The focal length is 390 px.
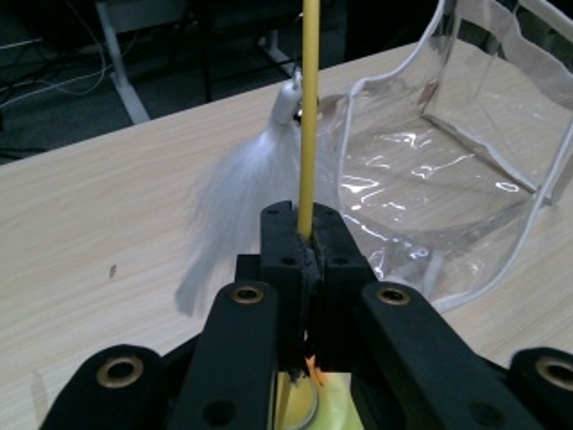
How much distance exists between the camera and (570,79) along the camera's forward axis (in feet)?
1.070

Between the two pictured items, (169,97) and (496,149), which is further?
(169,97)

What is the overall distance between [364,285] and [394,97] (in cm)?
49.6

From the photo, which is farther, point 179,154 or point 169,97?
point 169,97

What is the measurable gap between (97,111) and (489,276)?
171.2 cm

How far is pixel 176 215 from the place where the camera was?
0.417 meters

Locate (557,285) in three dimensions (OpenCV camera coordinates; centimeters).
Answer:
(25.7, 6.7, 38.3)

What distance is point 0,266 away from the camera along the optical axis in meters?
0.364

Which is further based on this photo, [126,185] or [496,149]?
[496,149]

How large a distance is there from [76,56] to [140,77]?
393mm

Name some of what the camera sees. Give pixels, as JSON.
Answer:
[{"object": "small silver bell", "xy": [292, 99]}, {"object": "white feather tuft", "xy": [242, 203]}, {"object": "thin yellow wire wand", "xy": [308, 115]}]

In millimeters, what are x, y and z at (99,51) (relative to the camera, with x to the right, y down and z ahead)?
(-941, -824, 1891)

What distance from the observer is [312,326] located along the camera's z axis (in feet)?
0.290

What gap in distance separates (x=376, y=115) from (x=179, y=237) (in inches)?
12.33

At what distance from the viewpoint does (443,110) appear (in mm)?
544

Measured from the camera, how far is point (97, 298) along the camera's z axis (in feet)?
1.138

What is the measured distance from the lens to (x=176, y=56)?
1.979 m

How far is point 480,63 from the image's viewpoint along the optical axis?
47.4cm
